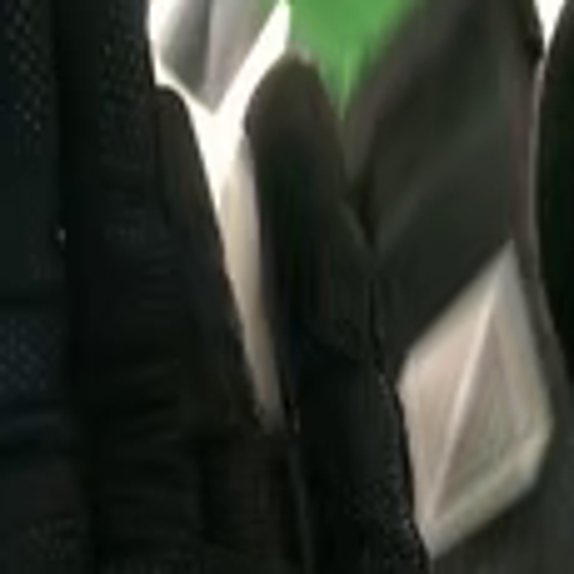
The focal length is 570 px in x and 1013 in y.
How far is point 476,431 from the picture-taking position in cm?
230.5

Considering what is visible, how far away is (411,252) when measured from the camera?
274.1 cm

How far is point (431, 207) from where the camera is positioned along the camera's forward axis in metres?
2.714

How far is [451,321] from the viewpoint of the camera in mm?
2496

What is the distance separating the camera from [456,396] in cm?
240.0

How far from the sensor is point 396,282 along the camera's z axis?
2769 mm

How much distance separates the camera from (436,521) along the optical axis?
2.331 metres

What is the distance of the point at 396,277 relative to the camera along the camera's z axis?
2.779 metres
